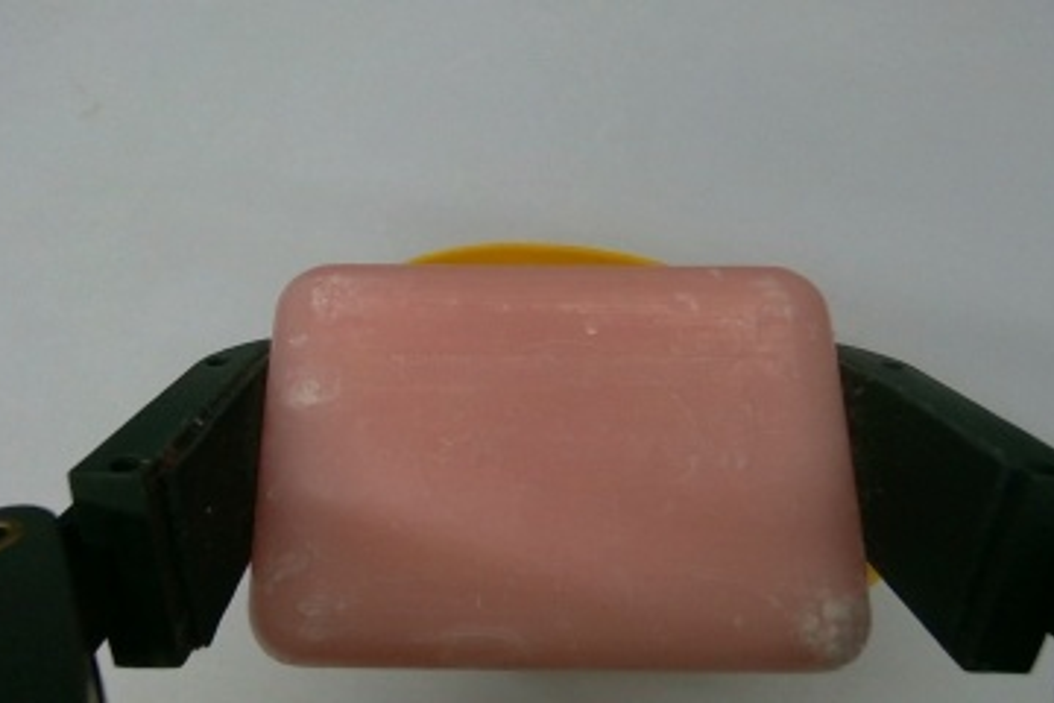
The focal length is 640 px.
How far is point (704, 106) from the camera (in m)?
0.226
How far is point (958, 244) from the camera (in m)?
0.194
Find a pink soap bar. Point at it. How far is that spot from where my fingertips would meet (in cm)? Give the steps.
Where the fingertips would meet: pixel (540, 400), depth ≈ 11.2 cm
Pink soap bar: pixel (557, 475), depth ≈ 7.8 cm
Ahead = object depth - fingertip depth = 7.8 - 11.2 = -3.4 cm
Right of the fingertips ≈ -0.1 cm
Down from the fingertips ≈ 0.7 cm
Straight-line distance = sqrt(ahead^2 + right^2 + down^2) = sqrt((-3.4)^2 + (-0.1)^2 + 0.7^2) = 3.5 cm
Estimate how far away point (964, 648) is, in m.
0.070
